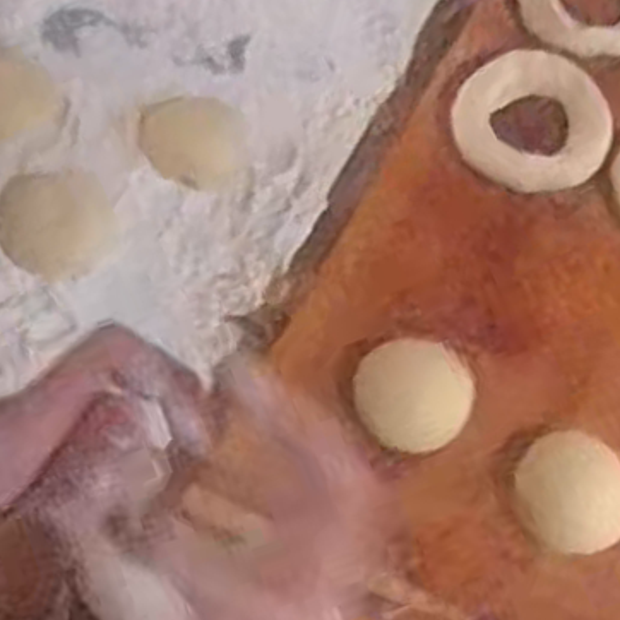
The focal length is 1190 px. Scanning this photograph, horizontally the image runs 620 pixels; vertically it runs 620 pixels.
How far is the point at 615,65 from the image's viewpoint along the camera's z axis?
2.177ft

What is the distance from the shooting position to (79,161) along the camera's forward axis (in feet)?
2.080

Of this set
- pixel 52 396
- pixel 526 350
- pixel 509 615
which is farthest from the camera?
pixel 526 350

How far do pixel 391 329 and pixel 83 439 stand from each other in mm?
276

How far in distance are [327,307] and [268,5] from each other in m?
0.199

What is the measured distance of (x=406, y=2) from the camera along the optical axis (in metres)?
0.699

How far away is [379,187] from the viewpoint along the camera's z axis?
2.086ft

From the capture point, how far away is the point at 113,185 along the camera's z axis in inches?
24.95

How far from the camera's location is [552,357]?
593 millimetres

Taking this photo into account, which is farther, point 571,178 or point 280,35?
point 280,35

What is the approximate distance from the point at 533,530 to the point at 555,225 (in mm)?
156

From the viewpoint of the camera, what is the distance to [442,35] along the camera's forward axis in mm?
687

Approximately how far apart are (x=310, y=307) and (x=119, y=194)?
0.122m

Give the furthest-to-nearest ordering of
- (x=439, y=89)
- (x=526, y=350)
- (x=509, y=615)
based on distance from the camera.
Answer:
(x=439, y=89)
(x=526, y=350)
(x=509, y=615)

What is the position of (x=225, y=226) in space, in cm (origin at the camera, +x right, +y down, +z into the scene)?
(-4.5, -4.4, 63.4)

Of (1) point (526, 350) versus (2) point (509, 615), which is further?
(1) point (526, 350)

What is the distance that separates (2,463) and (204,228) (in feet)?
0.990

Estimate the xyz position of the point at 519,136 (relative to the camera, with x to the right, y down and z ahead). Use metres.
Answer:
(0.107, -0.090, 0.632)

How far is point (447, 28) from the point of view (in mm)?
689

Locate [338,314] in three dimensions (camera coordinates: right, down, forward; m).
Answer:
(0.013, 0.002, 0.601)

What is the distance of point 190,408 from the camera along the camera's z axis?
0.351 metres

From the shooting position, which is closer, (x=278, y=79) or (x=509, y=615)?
(x=509, y=615)

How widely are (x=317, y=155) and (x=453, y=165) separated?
0.073 metres
